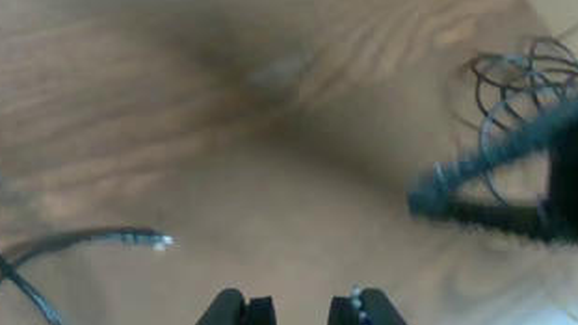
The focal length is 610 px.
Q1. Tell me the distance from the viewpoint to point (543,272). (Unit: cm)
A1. About 60.3 centimetres from the camera.

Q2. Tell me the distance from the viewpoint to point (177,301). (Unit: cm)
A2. About 38.7 centimetres from the camera.

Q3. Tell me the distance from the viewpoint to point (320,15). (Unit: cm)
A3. About 58.0 centimetres from the camera.

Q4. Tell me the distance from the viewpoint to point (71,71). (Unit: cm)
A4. About 41.0 centimetres from the camera.

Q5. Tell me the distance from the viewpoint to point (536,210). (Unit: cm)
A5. About 25.7 centimetres from the camera.

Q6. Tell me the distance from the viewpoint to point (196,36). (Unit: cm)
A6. About 48.3 centimetres from the camera.

